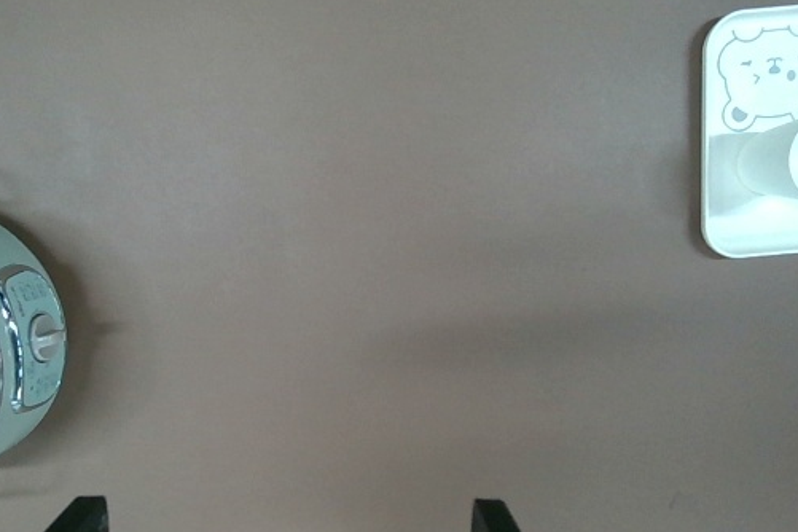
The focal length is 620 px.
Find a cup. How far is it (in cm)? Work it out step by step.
Position in the image: (786, 163)
Endpoints: (785, 125), (785, 196)
Size in the image = 196 − 125 = 71 px
Actual size ≈ 6.4 cm
Distance from the camera = focal length × actual size ÷ size in the image = 620 × 6.4 ÷ 71 = 55.9 cm
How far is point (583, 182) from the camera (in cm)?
57.5
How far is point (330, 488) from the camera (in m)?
0.62
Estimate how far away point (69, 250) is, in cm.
58.5
